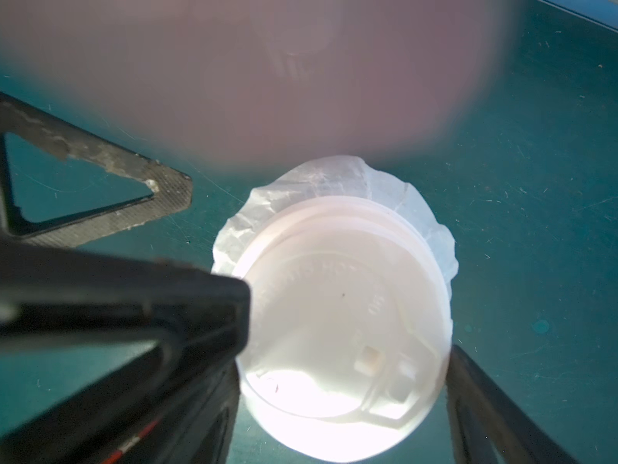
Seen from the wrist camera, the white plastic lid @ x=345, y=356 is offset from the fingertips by 0.3 cm to the right.
